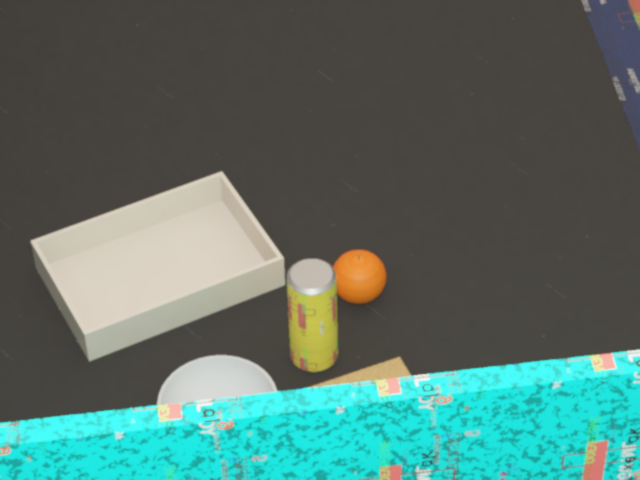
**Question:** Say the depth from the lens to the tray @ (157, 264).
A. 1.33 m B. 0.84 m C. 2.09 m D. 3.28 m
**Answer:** C

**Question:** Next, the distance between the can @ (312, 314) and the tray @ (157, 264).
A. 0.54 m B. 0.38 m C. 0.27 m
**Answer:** C

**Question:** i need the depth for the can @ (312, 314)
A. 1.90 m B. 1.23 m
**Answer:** A

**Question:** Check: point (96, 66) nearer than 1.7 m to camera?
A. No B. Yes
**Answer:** A

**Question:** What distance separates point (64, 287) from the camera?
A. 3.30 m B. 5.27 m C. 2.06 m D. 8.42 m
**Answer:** C

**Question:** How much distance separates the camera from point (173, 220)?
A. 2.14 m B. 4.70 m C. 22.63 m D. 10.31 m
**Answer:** A

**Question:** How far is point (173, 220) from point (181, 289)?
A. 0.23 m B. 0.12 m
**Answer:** B

